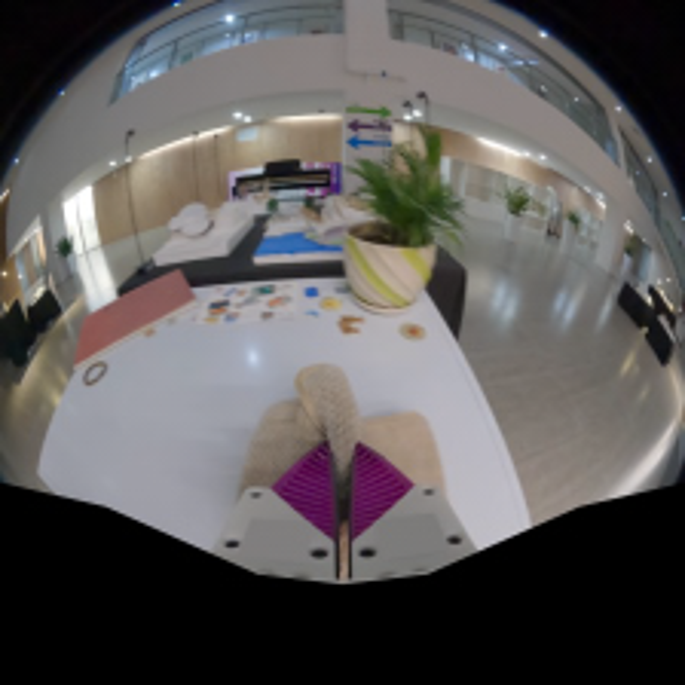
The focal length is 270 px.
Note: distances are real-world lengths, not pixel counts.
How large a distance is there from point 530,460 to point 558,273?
3.619 m

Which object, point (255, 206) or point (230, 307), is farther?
point (255, 206)

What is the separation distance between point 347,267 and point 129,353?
48.1cm

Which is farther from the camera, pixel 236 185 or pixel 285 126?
pixel 285 126

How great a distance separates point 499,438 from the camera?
0.304 m

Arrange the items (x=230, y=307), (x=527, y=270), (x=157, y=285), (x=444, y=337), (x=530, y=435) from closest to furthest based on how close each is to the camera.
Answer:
1. (x=444, y=337)
2. (x=230, y=307)
3. (x=157, y=285)
4. (x=530, y=435)
5. (x=527, y=270)

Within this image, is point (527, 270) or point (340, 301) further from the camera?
point (527, 270)

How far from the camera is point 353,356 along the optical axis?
43.1 centimetres

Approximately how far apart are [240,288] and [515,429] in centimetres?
145.7

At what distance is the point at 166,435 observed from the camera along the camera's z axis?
0.294 m

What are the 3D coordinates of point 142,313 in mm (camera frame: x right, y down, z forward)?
(-488, -68, 512)

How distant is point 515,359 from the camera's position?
1619 millimetres

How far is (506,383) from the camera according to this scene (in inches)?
56.93

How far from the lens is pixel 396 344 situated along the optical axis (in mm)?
455

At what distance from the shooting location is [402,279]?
17.63 inches

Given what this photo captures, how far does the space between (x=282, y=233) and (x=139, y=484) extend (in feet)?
2.939

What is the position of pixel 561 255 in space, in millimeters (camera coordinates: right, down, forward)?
(4727, -1867, 4058)

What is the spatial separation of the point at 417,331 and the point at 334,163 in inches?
204.60

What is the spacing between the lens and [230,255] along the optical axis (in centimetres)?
84.4

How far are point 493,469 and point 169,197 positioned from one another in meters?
6.777

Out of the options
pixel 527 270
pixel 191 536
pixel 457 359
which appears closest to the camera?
pixel 191 536

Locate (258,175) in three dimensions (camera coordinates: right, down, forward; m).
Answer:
(-1.192, -2.337, 3.112)

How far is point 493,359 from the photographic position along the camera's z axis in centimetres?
162.6
